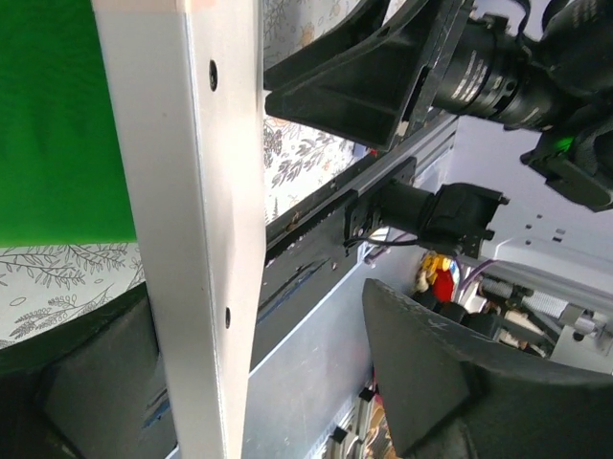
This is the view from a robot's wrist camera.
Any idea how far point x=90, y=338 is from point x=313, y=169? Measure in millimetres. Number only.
353
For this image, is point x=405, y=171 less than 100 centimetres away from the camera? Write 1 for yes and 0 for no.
1
